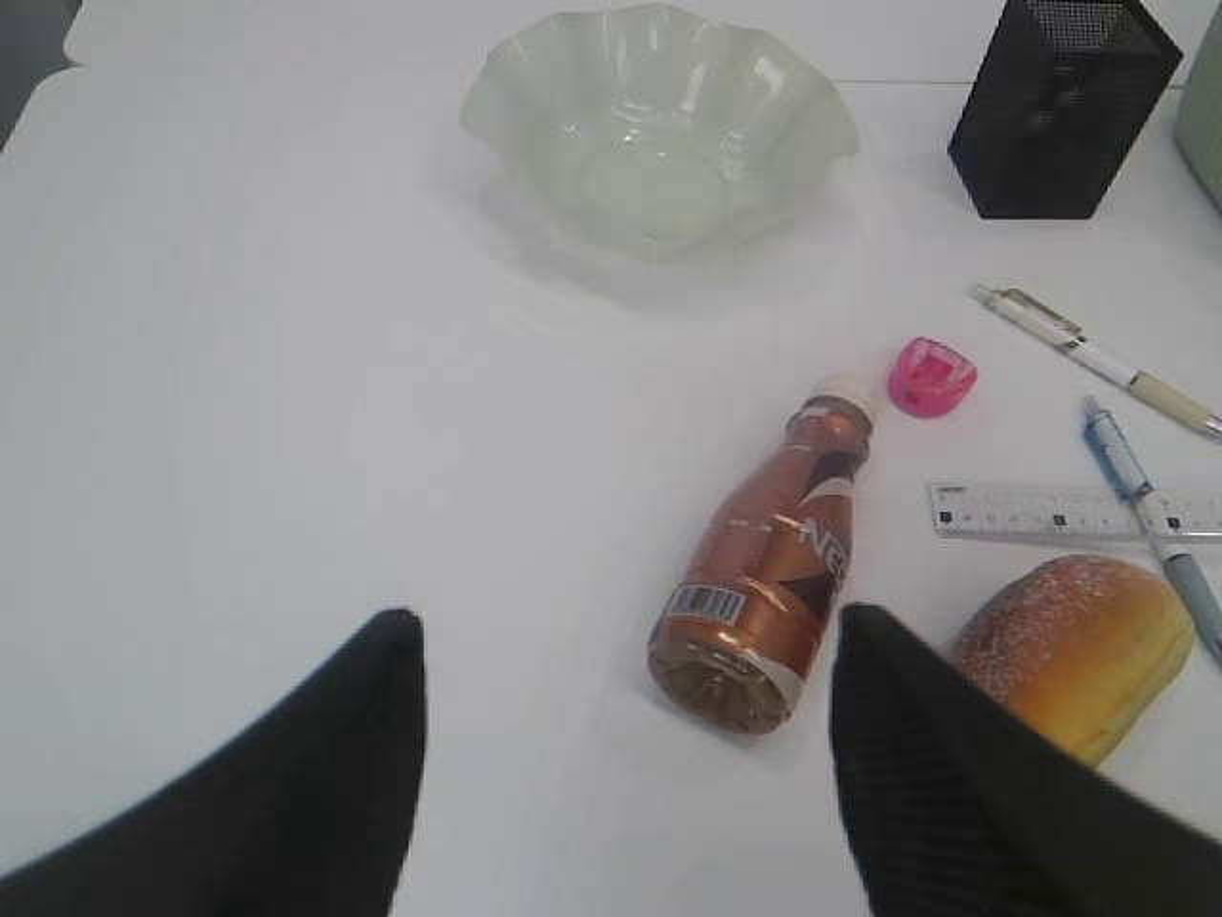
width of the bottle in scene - 5.4 cm.
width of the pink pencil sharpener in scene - 3.6 cm.
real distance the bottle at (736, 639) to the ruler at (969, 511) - 16.7 cm.
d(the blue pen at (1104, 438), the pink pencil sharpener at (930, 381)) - 8.6 cm.
